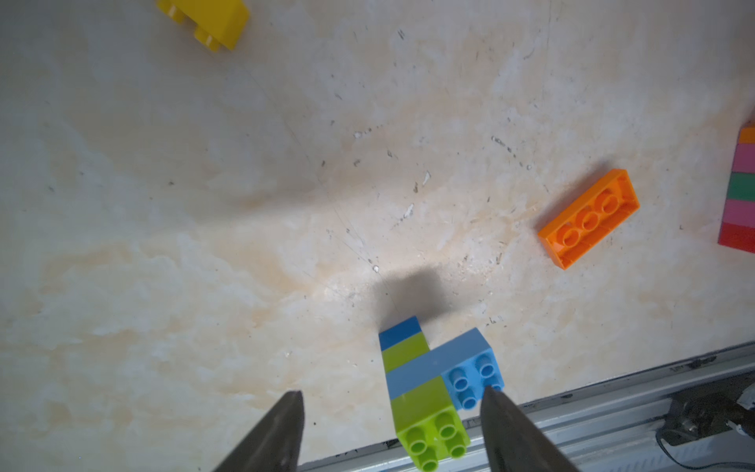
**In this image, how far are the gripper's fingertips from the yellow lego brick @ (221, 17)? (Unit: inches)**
Roughly 6.4 in.

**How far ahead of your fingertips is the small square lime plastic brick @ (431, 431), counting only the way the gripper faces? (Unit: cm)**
Roughly 1.8 cm.

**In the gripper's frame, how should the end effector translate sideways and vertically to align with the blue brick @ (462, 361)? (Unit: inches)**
1.7 in to the right and 1.2 in down.

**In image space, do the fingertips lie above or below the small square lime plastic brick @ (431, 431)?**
Above.

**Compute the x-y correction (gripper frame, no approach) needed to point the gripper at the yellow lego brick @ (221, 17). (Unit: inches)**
2.8 in to the left and 4.8 in up.

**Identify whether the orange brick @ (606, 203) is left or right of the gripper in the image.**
Right.

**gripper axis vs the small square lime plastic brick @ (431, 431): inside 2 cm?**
Nope.

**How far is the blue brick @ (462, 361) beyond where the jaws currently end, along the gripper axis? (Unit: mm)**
Roughly 45 mm.

